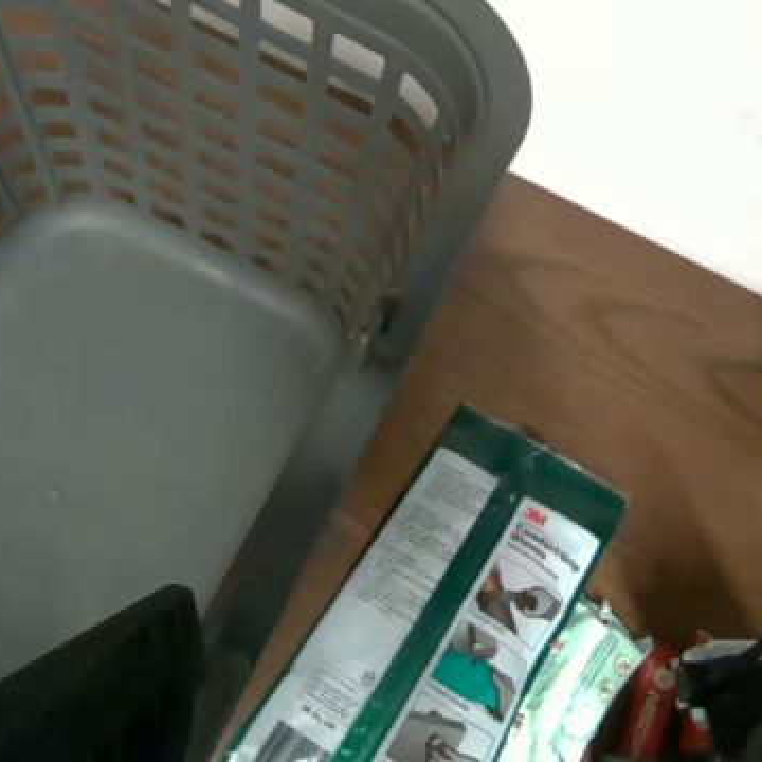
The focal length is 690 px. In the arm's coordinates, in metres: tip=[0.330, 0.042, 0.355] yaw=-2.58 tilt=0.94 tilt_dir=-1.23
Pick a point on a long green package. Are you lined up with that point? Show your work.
Long green package: at (407, 676)
Where the gripper would land if it went straight down: (299, 691)
Offset right in the picture ≈ 0.060 m
Offset up in the picture ≈ 0.009 m
Picture right, in the arm's axes = (cos(yaw), sin(yaw)) = (cos(-2.58), sin(-2.58)) = (-0.846, -0.533)
Picture up, in the arm's axes = (-sin(yaw), cos(yaw)) = (0.533, -0.846)
Move = offset right × picture right + offset up × picture up = 0.060 × (-0.846, -0.533) + 0.009 × (0.533, -0.846) = (-0.046, -0.040) m
Goal = tip + move = (0.330, 0.042) + (-0.046, -0.040) = (0.284, 0.002) m
Length of the move = √((-0.046)² + (-0.040)²) = 0.061 m
Lined up (within 0.02 m)? 0.061 ≥ 0.02, so no
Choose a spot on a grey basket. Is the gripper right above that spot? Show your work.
Grey basket: at (144, 193)
Where the gripper would land if it went straight down: (299, 691)
Offset right in the picture ≈ -0.135 m
Offset up in the picture ≈ 0.283 m
Picture right, in the arm's axes = (cos(yaw), sin(yaw)) = (cos(-2.58), sin(-2.58)) = (-0.846, -0.533)
Picture up, in the arm's axes = (-sin(yaw), cos(yaw)) = (0.533, -0.846)
Move = offset right × picture right + offset up × picture up = -0.135 × (-0.846, -0.533) + 0.283 × (0.533, -0.846) = (0.265, -0.167) m
Goal = tip + move = (0.330, 0.042) + (0.265, -0.167) = (0.595, -0.125) m
Length of the move = √(0.265² + (-0.167)²) = 0.313 m
Lined up (within 0.02 m)? 0.313 ≥ 0.02, so no
